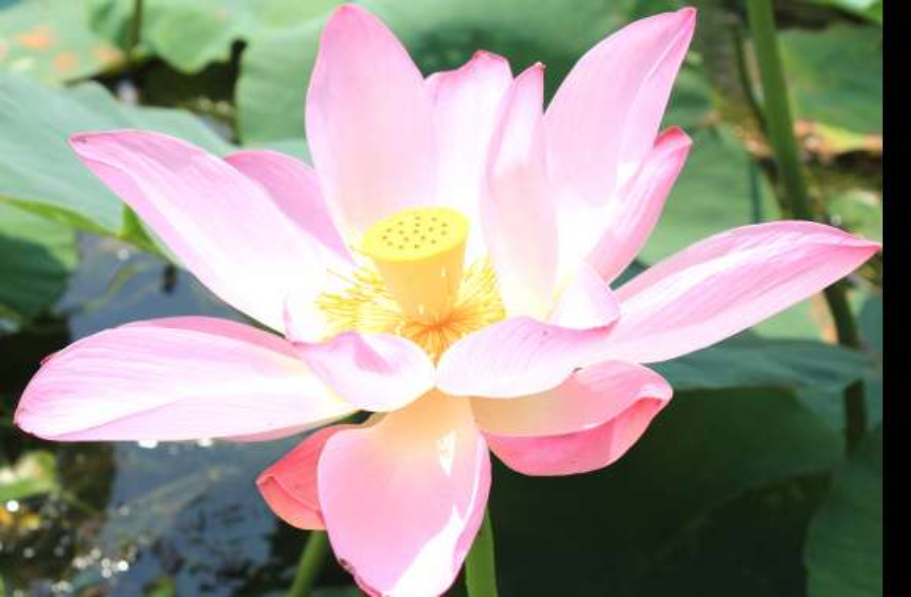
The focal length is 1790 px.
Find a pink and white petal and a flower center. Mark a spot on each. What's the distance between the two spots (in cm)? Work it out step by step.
Pink and white petal: at (175, 384), depth ≈ 47.4 cm
Flower center: at (418, 283), depth ≈ 53.3 cm
Gap in the image plane ≈ 6.9 cm
Depth gap = 53.3 − 47.4 = 5.9 cm
Distance = √(gap in the image plane² + depth gap²) = √(6.9² + 5.9²) = 9.1 cm
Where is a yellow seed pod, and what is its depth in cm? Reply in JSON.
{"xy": [420, 258], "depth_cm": 51.6}
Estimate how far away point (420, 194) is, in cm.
56.7
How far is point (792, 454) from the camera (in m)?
0.765
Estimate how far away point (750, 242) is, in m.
0.487
